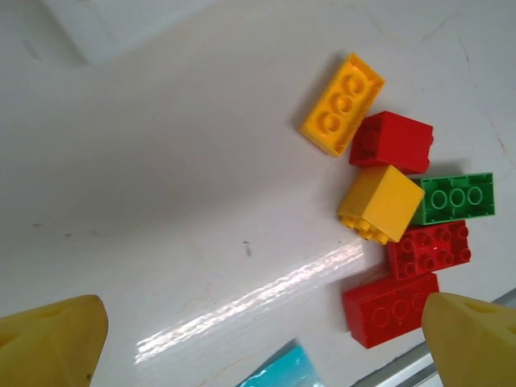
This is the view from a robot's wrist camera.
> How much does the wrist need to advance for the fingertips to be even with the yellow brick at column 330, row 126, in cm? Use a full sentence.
The yellow brick at column 330, row 126 lies ahead of the gripper tips, along the gripper axis, by 13.7 cm.
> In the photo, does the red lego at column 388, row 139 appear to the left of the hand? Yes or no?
no
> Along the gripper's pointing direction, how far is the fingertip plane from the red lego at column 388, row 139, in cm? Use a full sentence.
Moving straight along its axis, the tool tip reaches the level of the red lego at column 388, row 139 after 12.1 cm.
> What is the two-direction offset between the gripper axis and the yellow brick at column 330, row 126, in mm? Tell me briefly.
You'd move 45 mm to the right and 21 mm up.
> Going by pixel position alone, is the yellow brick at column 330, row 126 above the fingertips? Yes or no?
Yes.
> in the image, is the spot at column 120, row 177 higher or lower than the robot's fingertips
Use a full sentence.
In the image, the spot at column 120, row 177 appears higher than the robot's fingertips.
